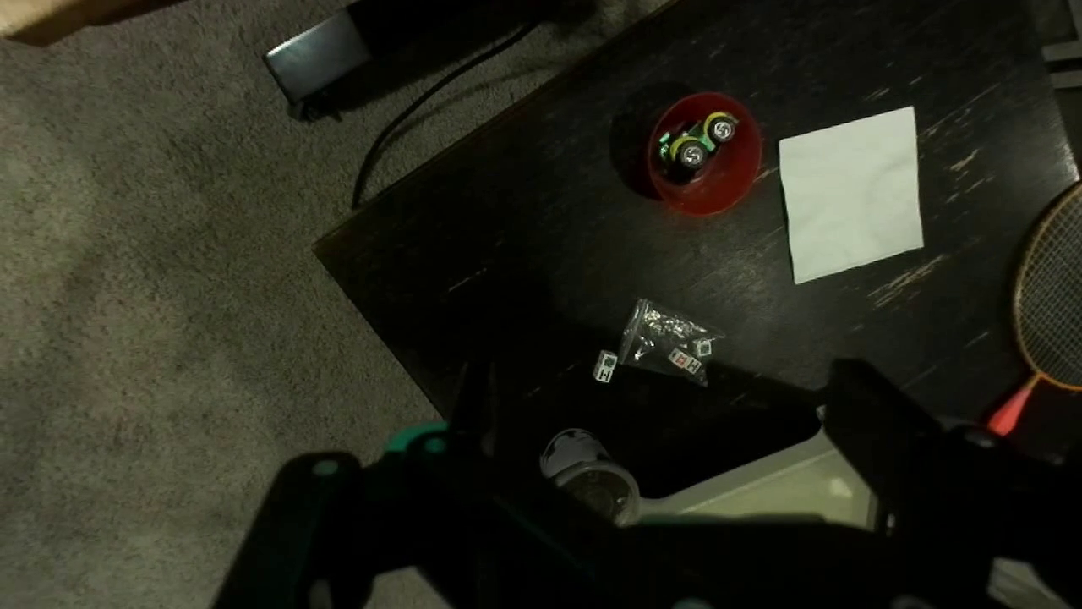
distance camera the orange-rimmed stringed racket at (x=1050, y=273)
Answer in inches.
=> 29.7 in.
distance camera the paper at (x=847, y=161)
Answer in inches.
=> 27.2 in.
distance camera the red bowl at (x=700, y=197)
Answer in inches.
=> 26.3 in.
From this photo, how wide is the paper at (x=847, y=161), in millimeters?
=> 158 mm.
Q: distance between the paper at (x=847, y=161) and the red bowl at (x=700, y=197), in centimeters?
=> 17.5 cm.
